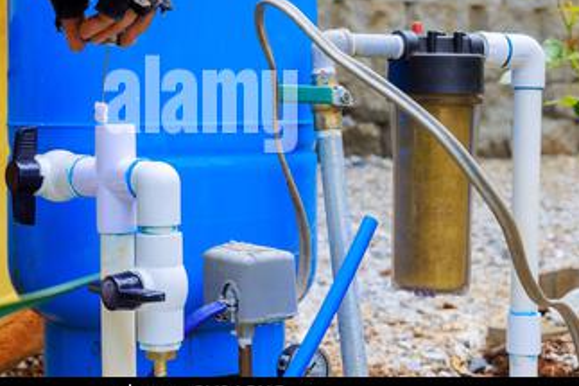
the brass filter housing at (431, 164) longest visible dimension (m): 0.3
